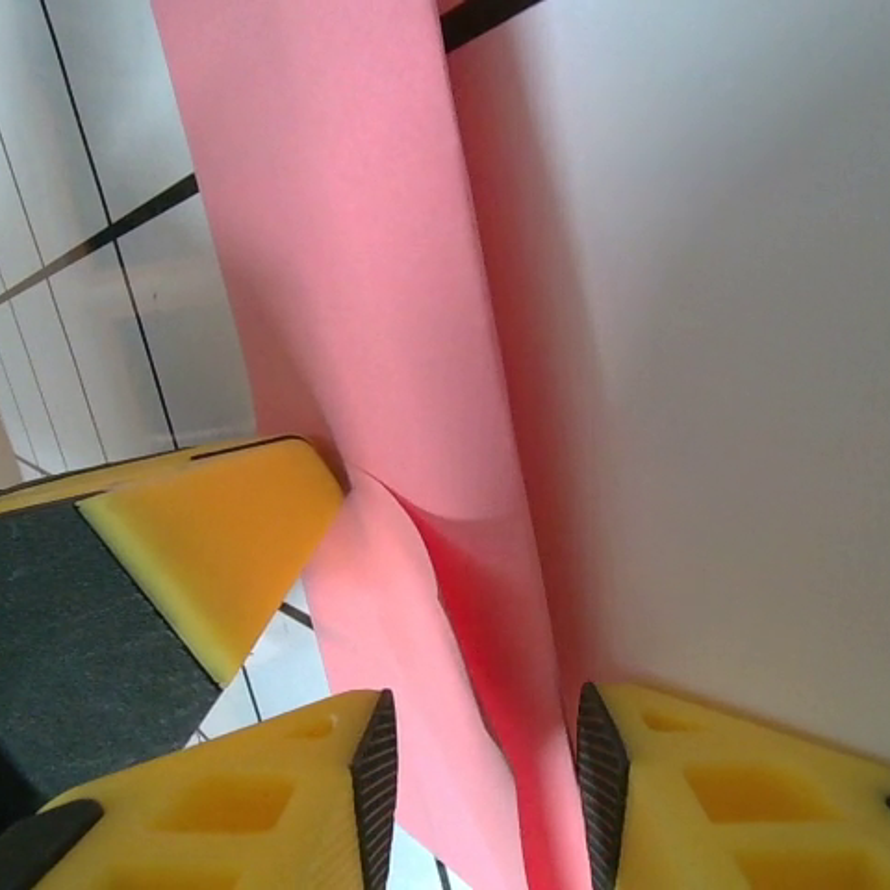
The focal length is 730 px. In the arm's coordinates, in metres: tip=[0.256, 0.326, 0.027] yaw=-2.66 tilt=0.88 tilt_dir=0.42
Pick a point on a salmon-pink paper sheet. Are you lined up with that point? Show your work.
Salmon-pink paper sheet: pixel (317, 115)
Going straight down, the gripper lands at: (561, 677)
Error right in the image ~ -0.047 m
Error up in the image ~ 0.072 m
Image right, in the arm's axes = (cos(yaw), sin(yaw)) = (cos(-2.66), sin(-2.66)) = (-0.886, -0.463)
Image up, in the arm's axes = (-sin(yaw), cos(yaw)) = (0.463, -0.886)
Move = error right * image right + error up * image up = -0.047 * (-0.886, -0.463) + 0.072 * (0.463, -0.886) = (0.075, -0.042) m
Target = tip + move = (0.256, 0.326) + (0.075, -0.042) = (0.331, 0.284) m
Length of the move = sqrt(0.075**2 + (-0.042)**2) = 0.086 m
Lined up (within 0.02 m)? 0.086 >= 0.02, so no
